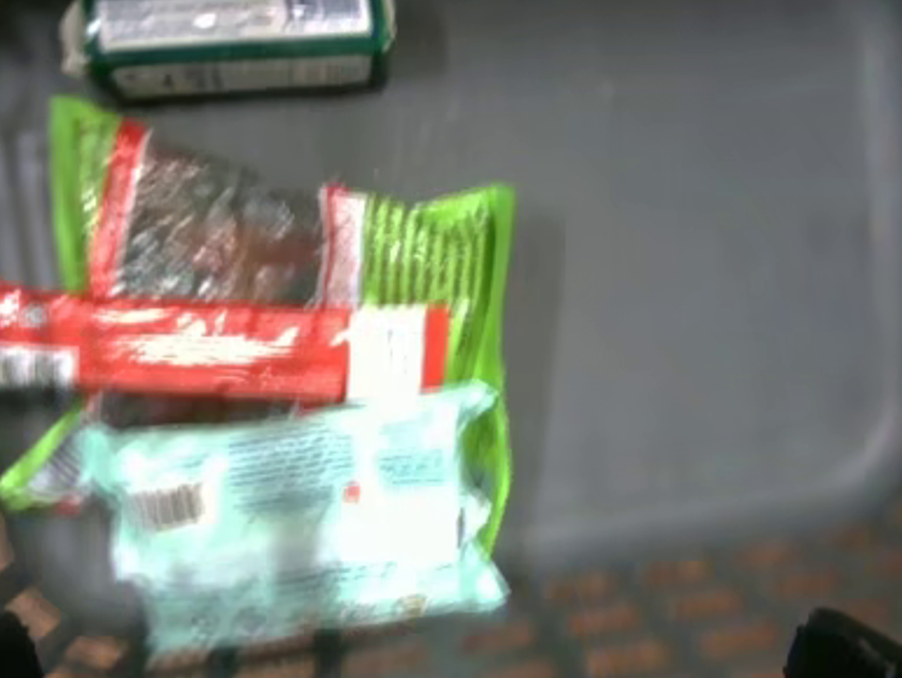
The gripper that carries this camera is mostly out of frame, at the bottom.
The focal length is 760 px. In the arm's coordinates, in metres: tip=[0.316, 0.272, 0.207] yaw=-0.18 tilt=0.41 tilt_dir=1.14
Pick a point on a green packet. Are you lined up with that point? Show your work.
Green packet: pixel (300, 522)
Spot straight below the gripper: (365, 461)
Offset right in the picture: about -0.021 m
Offset up in the picture: about -0.019 m
Picture right, in the arm's axes = (cos(yaw), sin(yaw)) = (cos(-0.18), sin(-0.18)) = (0.984, -0.179)
Picture up, in the arm's axes = (-sin(yaw), cos(yaw)) = (0.179, 0.984)
Move = offset right * picture right + offset up * picture up = -0.021 * (0.984, -0.179) + (-0.019) * (0.179, 0.984) = (-0.024, -0.015) m
Goal = tip + move = (0.316, 0.272) + (-0.024, -0.015) = (0.292, 0.257) m
Length of the move = sqrt((-0.024)^2 + (-0.015)^2) = 0.028 m
Lined up (within 0.02 m)? 0.028 >= 0.02, so no
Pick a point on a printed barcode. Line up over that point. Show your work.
Printed barcode: pixel (3, 368)
Spot straight below the gripper: (365, 461)
Offset right in the picture: about -0.109 m
Offset up in the picture: about 0.029 m
Picture right, in the arm's axes = (cos(yaw), sin(yaw)) = (cos(-0.18), sin(-0.18)) = (0.984, -0.179)
Picture up, in the arm's axes = (-sin(yaw), cos(yaw)) = (0.179, 0.984)
Move = offset right * picture right + offset up * picture up = -0.109 * (0.984, -0.179) + 0.029 * (0.179, 0.984) = (-0.102, 0.048) m
Goal = tip + move = (0.316, 0.272) + (-0.102, 0.048) = (0.214, 0.320) m
Length of the move = sqrt((-0.102)^2 + 0.048^2) = 0.113 m
Lined up already (within 0.02 m)? 0.113 >= 0.02, so no
